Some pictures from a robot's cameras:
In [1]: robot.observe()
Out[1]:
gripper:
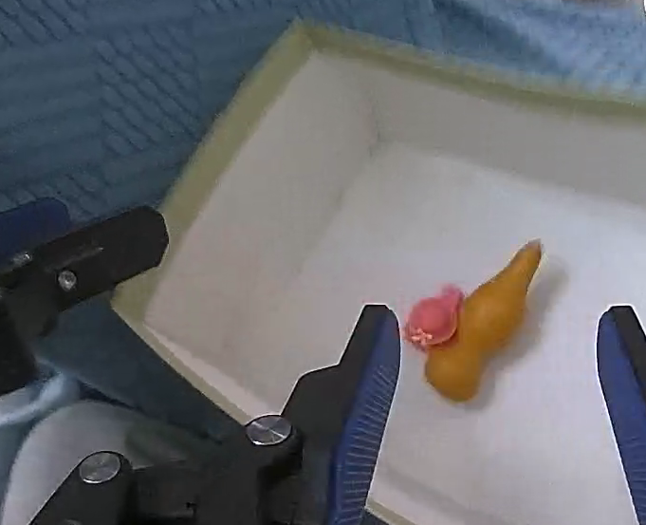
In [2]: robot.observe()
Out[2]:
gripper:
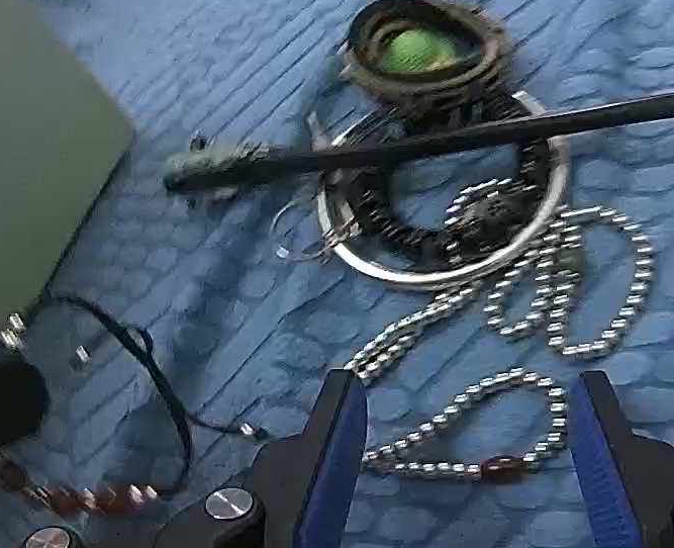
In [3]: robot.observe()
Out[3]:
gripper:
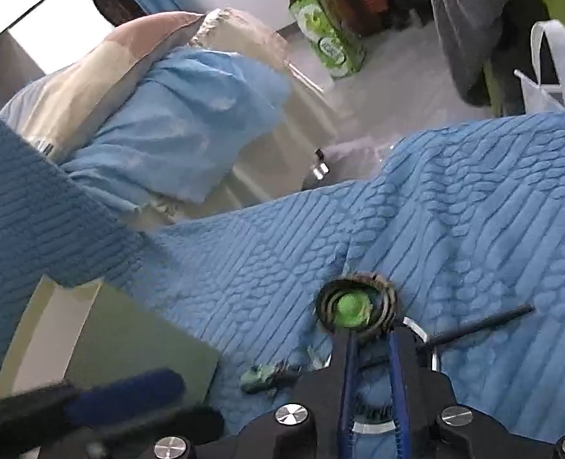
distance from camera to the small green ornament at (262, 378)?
22.8 cm
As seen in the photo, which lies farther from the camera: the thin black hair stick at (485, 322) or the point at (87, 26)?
the point at (87, 26)
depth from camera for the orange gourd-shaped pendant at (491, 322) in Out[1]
26.8 cm
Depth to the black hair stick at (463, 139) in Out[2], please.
14.9 cm
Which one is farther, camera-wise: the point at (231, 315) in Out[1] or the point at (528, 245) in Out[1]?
the point at (231, 315) in Out[1]
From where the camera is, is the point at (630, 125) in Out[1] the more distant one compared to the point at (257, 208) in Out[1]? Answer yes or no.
no
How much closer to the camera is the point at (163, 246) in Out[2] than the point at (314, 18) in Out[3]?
104.1 cm
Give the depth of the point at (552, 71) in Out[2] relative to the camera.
16.6 cm
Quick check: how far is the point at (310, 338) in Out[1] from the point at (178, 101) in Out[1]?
15.0 cm
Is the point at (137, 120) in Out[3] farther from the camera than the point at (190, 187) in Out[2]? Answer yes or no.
yes
